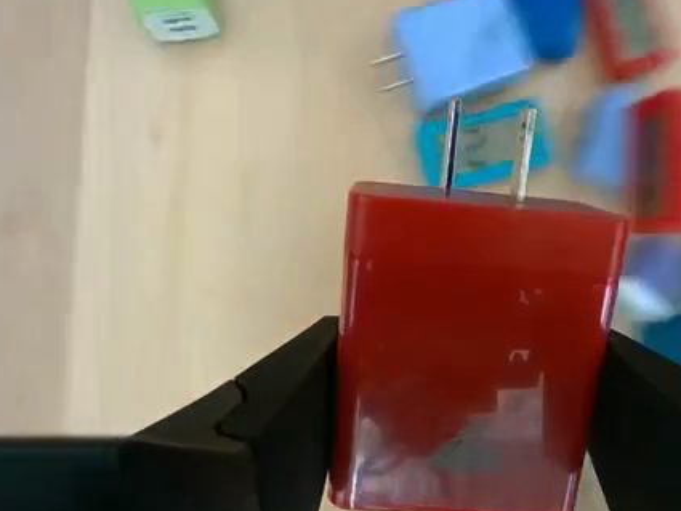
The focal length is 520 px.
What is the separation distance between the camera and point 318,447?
0.09 meters

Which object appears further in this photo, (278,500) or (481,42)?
(481,42)

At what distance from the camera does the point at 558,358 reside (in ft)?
0.26

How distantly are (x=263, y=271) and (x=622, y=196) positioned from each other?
193 mm

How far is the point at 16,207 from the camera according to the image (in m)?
0.25

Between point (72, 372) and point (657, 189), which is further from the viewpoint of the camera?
point (72, 372)

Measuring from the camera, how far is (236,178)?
0.25 m

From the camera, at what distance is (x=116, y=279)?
25.1 cm

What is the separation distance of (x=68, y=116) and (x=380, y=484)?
232 millimetres

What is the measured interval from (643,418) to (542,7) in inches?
9.29

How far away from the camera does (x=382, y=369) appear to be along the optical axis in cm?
8.3

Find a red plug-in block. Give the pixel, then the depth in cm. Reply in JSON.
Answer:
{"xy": [468, 356], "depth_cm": 8.1}

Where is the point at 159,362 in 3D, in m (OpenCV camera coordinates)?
(-0.082, 0.049, 0.251)

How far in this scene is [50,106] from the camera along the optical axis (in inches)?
9.84

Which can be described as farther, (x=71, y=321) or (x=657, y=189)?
(x=71, y=321)

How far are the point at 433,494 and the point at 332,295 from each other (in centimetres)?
17.1

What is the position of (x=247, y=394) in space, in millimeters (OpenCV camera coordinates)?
(-12, 19, 73)

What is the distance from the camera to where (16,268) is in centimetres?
24.9
